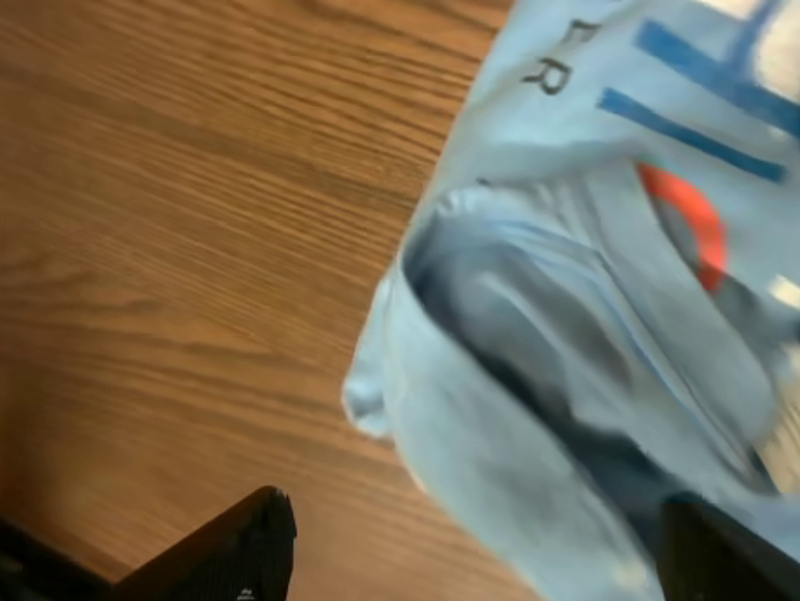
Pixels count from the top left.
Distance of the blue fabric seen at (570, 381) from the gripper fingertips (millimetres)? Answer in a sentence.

The distance from the fingertips to the blue fabric seen at (570, 381) is 74 mm.

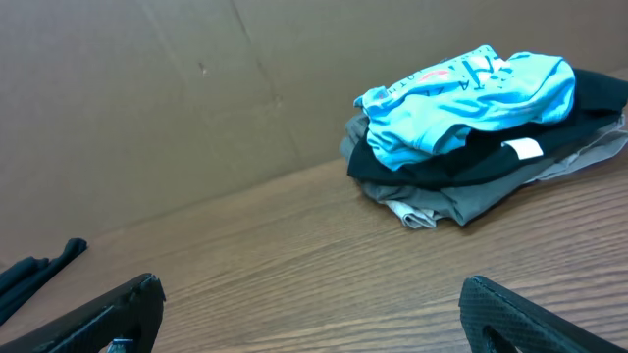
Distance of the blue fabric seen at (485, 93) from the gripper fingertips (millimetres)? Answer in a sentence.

The distance from the fingertips to the blue fabric seen at (485, 93) is 339 mm.

